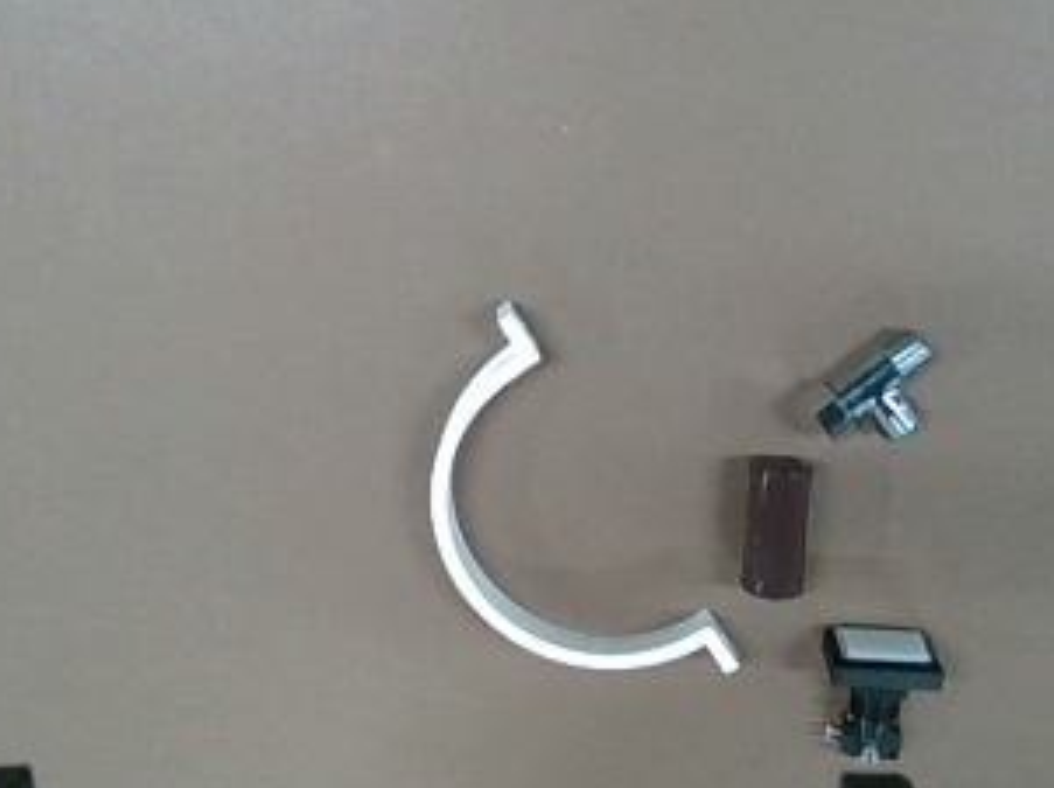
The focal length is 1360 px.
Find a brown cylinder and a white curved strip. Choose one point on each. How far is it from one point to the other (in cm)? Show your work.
Brown cylinder: pixel (779, 481), depth ≈ 61.0 cm
White curved strip: pixel (695, 635), depth ≈ 62.8 cm
Offset across the image ≈ 8.1 cm
Depth offset = 62.8 − 61.0 = 1.8 cm
Distance = √(offset across the image² + depth offset²) = √(8.1² + 1.8²) = 8.3 cm
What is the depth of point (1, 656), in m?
0.67
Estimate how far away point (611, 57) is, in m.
0.60
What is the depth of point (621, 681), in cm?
65.8
